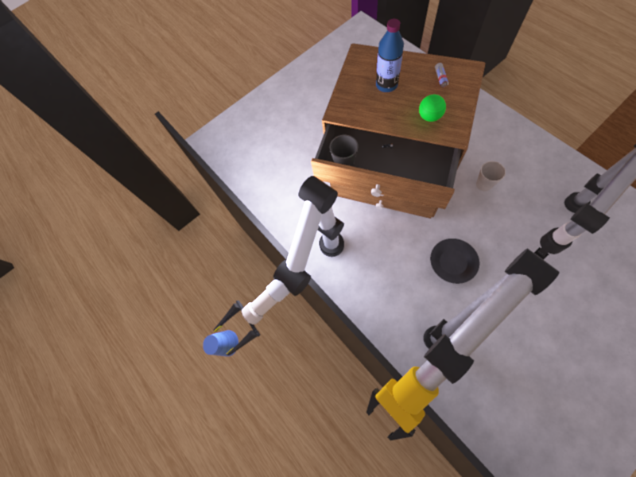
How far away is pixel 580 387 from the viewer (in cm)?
104.1

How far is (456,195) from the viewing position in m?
1.308

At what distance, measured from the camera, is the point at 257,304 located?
93.1 cm

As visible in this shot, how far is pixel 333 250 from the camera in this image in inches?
48.80

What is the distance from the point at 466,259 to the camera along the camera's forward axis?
1.212 meters

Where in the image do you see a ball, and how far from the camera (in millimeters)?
[432,107], 881 millimeters

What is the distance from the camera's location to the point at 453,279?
1.181m

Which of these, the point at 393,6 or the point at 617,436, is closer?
the point at 617,436

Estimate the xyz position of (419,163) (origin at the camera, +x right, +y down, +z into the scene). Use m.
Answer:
(0.293, -0.217, 1.009)

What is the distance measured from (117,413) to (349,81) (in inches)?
86.62

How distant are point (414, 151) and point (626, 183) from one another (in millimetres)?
523

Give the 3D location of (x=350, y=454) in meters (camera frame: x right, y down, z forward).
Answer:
(0.175, 1.144, 1.849)

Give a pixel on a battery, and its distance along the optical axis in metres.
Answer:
(441,75), 0.966 metres

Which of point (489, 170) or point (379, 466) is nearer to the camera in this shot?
point (489, 170)

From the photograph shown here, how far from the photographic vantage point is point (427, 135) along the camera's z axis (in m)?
0.922

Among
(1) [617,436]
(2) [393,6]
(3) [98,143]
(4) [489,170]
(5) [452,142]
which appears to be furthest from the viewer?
(2) [393,6]

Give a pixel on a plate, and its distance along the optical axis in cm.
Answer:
(455, 261), 121.3 cm

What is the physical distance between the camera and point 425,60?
101.6 cm

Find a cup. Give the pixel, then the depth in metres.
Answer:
[344, 149], 1.008 metres

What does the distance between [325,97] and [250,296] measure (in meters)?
1.285

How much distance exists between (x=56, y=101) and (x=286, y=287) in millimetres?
1236
